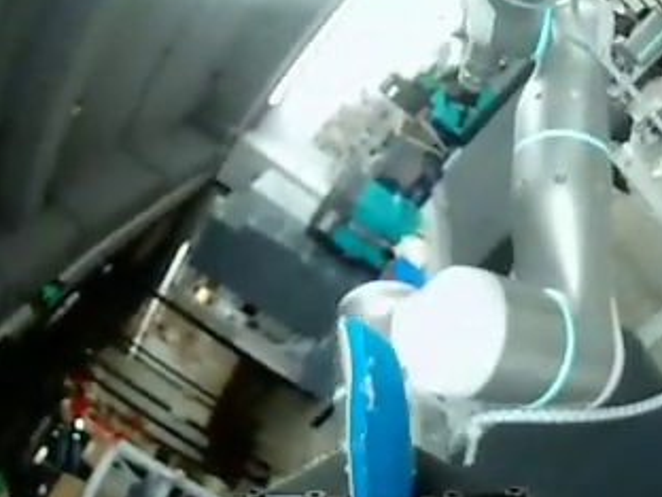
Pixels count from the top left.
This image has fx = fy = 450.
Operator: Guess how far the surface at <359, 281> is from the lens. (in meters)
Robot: 1.936 m
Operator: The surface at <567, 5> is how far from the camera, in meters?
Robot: 0.378 m
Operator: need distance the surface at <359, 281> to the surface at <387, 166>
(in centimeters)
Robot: 378.5 cm
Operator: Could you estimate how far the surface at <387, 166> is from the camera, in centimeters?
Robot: 549.4 cm
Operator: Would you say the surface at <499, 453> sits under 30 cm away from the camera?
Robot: nope
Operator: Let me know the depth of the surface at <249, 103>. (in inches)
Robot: 203.4 in
